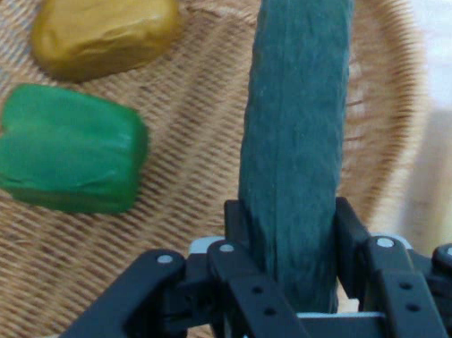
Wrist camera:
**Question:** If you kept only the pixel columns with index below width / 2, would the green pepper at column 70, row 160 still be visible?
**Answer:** yes

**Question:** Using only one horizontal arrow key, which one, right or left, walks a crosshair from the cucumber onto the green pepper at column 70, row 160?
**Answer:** left

